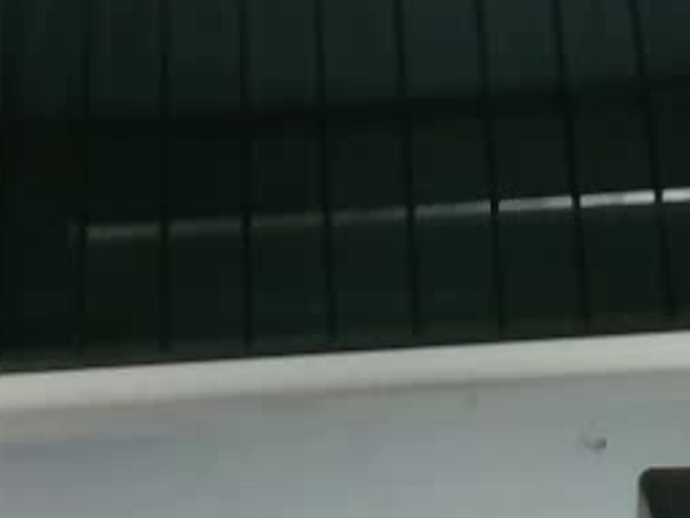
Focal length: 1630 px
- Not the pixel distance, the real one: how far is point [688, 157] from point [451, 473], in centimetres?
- 11.9 centimetres
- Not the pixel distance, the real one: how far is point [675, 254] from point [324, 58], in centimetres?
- 12.6 centimetres
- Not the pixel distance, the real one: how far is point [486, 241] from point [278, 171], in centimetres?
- 6.7 centimetres
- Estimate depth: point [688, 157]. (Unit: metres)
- 0.487 metres
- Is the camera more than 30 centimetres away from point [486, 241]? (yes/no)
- Yes
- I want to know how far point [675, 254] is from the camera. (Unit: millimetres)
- 476 millimetres
